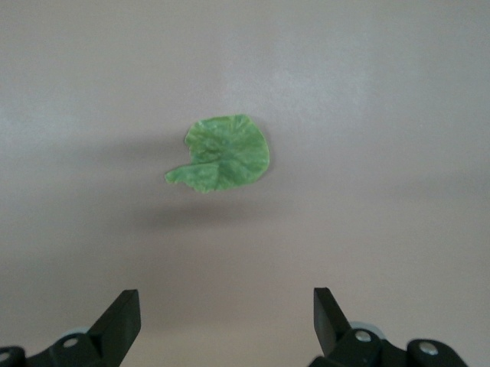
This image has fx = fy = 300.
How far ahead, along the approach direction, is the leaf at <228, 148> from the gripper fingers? About 0.260m.
